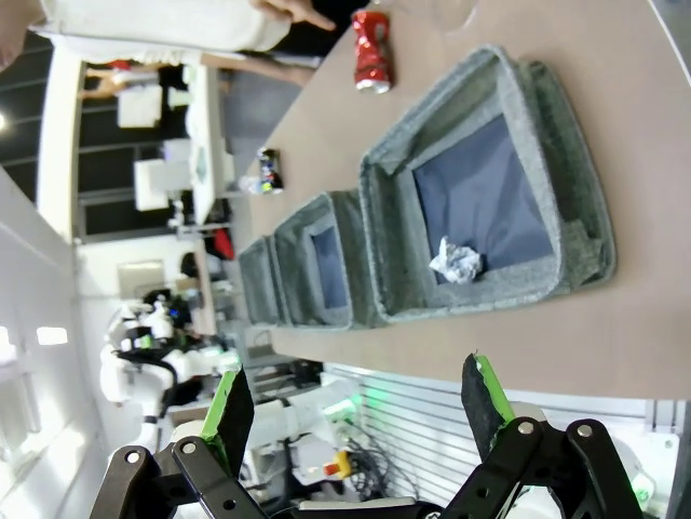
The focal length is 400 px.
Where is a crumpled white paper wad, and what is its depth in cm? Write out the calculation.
Location: (457, 262)
Endpoints: (437, 254), (478, 274)
Size in pixels = √((478 − 437)² + (274 − 254)²) = 46 px
True size ≈ 5.4 cm
Distance = focal length × true size / size in pixels = 400 × 5.4 / 46 = 47.0 cm
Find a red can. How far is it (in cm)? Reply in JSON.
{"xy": [373, 49], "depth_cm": 50.6}
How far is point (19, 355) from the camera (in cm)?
249.2
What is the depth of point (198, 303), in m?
2.590
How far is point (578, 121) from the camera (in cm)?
30.0
